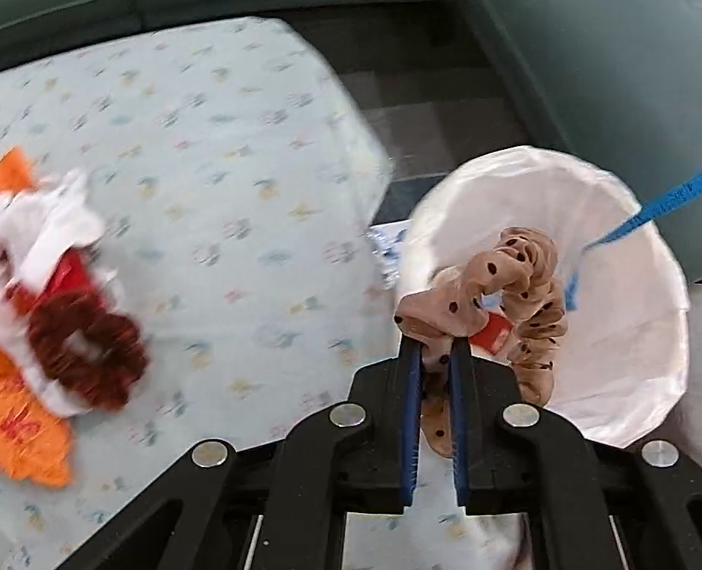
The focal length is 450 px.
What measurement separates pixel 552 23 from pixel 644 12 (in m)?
0.20

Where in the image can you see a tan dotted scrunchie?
(510,285)

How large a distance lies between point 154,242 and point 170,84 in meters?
0.16

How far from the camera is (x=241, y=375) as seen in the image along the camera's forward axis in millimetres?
285

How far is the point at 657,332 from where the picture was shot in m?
0.32

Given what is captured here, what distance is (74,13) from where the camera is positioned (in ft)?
1.97

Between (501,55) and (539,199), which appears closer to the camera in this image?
(539,199)

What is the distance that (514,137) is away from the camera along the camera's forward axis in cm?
94.8

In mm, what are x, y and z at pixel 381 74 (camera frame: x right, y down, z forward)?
(60, -490, 971)

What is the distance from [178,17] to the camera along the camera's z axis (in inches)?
28.03

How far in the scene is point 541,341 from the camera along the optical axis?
13.3 centimetres

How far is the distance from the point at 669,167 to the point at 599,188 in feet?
0.80

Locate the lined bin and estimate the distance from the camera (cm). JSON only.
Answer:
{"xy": [653, 321], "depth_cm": 33.4}

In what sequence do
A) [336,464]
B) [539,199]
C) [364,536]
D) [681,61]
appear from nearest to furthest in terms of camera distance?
[336,464], [364,536], [539,199], [681,61]

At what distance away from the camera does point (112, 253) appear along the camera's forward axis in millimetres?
303

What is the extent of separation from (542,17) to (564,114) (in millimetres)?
180

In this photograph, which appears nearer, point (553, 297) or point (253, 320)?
point (553, 297)

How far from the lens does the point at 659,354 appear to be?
0.31m

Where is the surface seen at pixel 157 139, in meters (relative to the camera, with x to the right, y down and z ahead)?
(-0.167, -0.113, 0.341)
